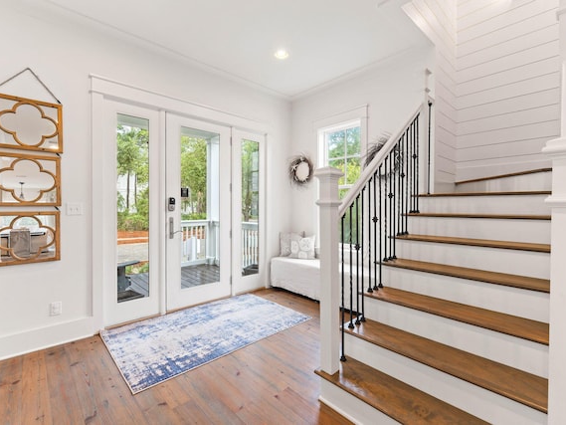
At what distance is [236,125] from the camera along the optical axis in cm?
400

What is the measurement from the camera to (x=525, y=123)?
9.07ft

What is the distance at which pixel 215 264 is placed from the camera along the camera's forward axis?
389cm

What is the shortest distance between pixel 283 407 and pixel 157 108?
325cm

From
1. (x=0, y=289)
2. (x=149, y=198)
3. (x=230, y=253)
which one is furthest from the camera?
(x=230, y=253)

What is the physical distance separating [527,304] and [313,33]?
297 cm

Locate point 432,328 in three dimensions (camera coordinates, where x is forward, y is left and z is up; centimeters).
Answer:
(166, -91, -70)

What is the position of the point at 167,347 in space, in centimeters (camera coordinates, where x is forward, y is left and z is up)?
(256, 104, -122)

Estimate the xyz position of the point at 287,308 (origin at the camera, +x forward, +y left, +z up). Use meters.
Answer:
(3.51, -0.07, -1.20)

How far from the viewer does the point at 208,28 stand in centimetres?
289

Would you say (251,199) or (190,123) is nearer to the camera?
(190,123)

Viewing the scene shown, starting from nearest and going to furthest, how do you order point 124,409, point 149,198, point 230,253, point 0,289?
point 124,409, point 0,289, point 149,198, point 230,253

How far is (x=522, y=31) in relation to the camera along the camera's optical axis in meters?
2.80

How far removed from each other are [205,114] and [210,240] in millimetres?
1666

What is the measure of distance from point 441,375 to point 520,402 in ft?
1.08

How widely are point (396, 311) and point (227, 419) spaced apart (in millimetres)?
1253

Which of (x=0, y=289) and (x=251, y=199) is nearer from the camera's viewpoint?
(x=0, y=289)

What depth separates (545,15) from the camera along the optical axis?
2663 mm

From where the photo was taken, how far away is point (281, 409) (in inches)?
70.1

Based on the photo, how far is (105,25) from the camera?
112 inches

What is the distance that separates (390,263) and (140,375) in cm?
207

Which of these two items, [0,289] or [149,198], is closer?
[0,289]

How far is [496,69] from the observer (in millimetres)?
2966
